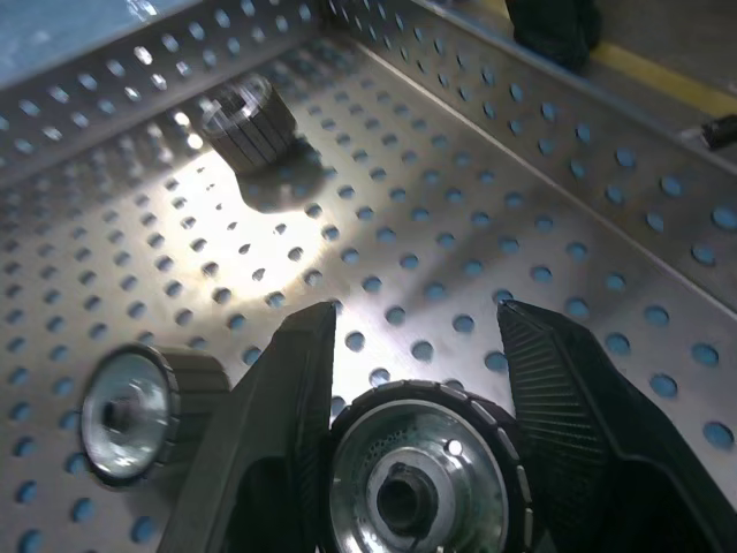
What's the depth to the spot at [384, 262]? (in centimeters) That's 15.8 cm.
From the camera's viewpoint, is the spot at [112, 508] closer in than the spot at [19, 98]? yes
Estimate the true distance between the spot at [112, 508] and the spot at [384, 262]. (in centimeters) Around 11.0 cm, point to point.
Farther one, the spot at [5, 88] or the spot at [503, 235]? The spot at [5, 88] lies farther out.
